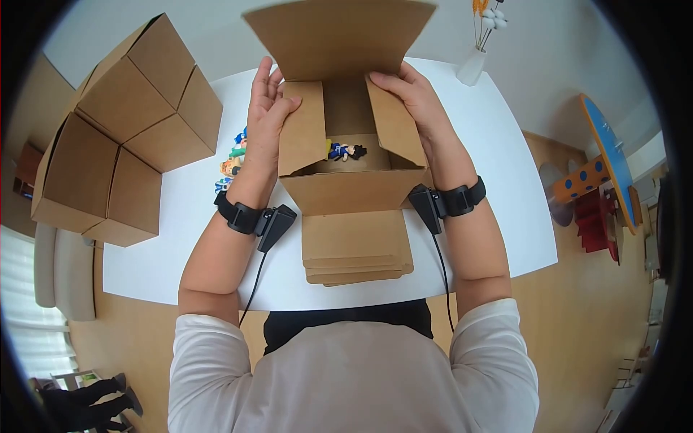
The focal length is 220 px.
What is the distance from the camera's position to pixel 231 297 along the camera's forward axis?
312 millimetres

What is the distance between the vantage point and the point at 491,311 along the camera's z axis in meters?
0.21

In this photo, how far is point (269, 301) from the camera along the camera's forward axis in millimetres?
333

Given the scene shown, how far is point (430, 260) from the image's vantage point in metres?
0.34

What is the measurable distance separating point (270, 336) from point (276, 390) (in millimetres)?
375

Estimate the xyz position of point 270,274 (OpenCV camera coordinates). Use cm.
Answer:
(-10.4, 7.5, 34.4)

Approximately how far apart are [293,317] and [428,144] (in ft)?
1.69

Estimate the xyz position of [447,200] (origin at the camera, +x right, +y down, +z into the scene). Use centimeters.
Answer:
(14.5, -3.4, 25.7)

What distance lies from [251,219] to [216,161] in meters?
0.24

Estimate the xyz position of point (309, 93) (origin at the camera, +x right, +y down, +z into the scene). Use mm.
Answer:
(-32, -169, 241)

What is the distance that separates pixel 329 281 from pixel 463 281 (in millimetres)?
209

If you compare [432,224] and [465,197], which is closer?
[465,197]

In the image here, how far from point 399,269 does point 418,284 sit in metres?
0.04

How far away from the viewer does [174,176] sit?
412mm

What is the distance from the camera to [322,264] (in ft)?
1.12

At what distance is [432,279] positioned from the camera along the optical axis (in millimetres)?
334

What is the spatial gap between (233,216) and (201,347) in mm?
166

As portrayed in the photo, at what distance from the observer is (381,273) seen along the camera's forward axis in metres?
0.33

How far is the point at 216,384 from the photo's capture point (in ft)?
0.52
